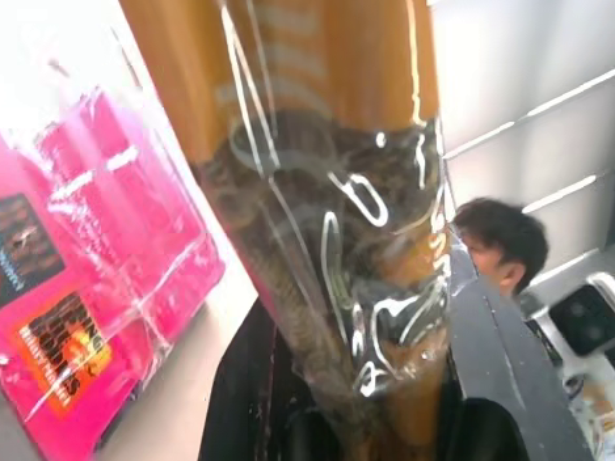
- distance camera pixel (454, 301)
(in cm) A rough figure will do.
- 7 centimetres
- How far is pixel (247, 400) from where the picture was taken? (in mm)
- 64 millimetres
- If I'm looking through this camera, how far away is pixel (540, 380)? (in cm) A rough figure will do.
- 6 centimetres
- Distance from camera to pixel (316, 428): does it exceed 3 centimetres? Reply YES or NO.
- YES
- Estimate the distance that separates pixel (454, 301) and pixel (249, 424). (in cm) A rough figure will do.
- 3 centimetres
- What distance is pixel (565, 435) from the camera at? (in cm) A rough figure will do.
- 6 centimetres
